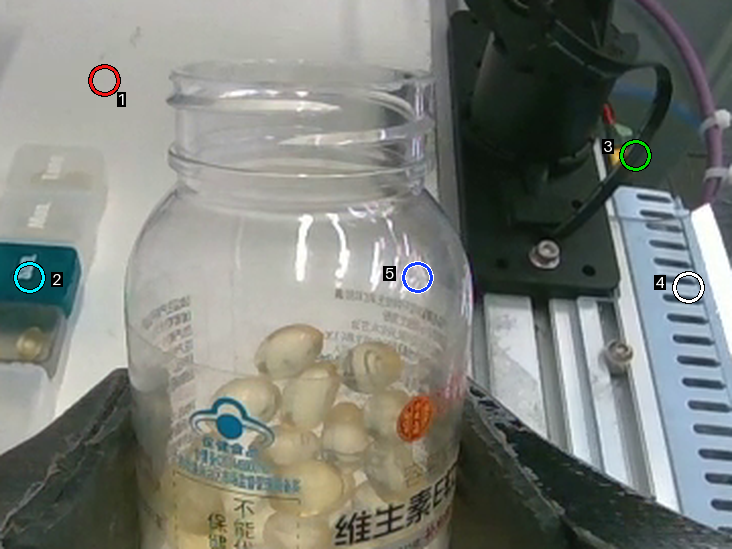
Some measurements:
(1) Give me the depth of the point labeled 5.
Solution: 10.2 centimetres from the camera.
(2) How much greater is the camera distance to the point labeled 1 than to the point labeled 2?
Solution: About 10.9 centimetres.
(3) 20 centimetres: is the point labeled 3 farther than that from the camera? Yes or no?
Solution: yes
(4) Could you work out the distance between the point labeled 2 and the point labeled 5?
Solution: I get 25.2 centimetres.
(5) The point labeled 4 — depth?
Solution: Around 38.1 centimetres.
